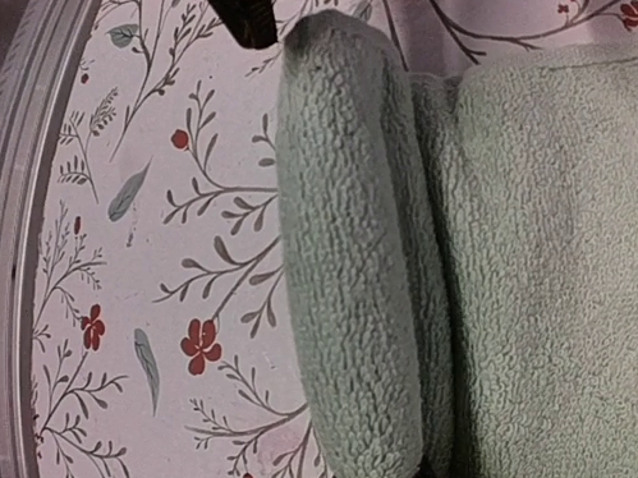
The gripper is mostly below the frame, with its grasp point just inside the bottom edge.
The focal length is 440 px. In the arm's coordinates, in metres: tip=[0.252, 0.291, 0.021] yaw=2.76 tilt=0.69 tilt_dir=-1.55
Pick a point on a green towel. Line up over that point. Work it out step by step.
Green towel: at (535, 242)
Going straight down, the gripper lands at: (402, 453)
Error right in the picture ≈ 0.037 m
Error up in the picture ≈ 0.054 m
Picture right, in the arm's axes = (cos(yaw), sin(yaw)) = (cos(2.76), sin(2.76)) = (-0.928, 0.372)
Picture up, in the arm's axes = (-sin(yaw), cos(yaw)) = (-0.372, -0.928)
Move = error right × picture right + error up × picture up = 0.037 × (-0.928, 0.372) + 0.054 × (-0.372, -0.928) = (-0.054, -0.036) m
Target = tip + move = (0.252, 0.291) + (-0.054, -0.036) = (0.198, 0.255) m
Length of the move = √((-0.054)² + (-0.036)²) = 0.065 m
Already lined up (within 0.02 m)? 0.065 ≥ 0.02, so no
